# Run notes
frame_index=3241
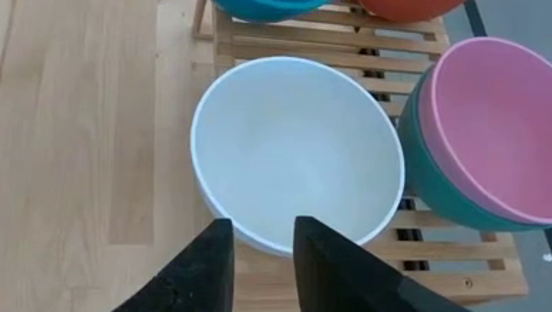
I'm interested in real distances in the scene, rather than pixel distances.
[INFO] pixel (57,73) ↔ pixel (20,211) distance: 18.5 centimeters.
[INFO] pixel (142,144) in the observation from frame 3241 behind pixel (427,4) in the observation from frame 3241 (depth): 10.5 centimeters.
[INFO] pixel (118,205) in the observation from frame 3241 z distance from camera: 50.2 centimeters.
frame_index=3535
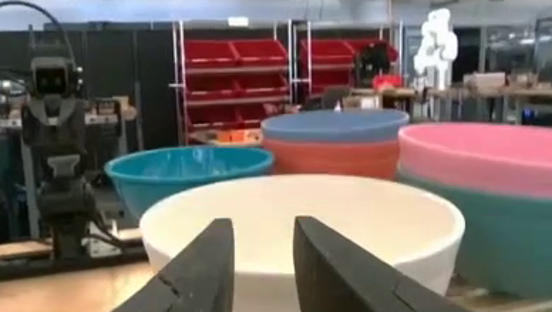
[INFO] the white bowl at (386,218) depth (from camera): 25.8 centimeters.
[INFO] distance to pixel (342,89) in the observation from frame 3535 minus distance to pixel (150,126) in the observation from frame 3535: -68.1 centimeters.
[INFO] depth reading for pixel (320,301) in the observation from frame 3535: 8.7 centimeters.
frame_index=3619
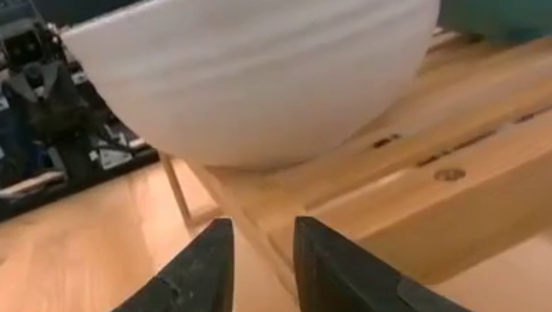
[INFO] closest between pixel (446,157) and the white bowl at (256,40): The white bowl at (256,40).
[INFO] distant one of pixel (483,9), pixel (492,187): Pixel (483,9).
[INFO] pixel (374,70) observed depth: 14.4 centimeters.
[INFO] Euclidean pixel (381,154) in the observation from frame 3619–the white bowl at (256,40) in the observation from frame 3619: 6.3 centimeters.
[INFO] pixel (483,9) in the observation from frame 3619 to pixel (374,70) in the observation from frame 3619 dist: 11.8 centimeters.
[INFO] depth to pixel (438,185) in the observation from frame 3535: 27.0 centimeters.
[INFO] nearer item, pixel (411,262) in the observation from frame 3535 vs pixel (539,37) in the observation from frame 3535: Pixel (411,262) in the observation from frame 3535.
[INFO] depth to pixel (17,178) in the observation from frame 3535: 254.9 centimeters.
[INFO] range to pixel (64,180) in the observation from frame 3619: 71.4 centimeters.
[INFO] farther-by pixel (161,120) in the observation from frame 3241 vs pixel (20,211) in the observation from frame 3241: 10.0 centimeters.
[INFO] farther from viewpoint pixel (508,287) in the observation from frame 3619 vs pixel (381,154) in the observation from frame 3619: Pixel (508,287) in the observation from frame 3619.
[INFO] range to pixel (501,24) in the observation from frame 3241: 216.5 centimeters.
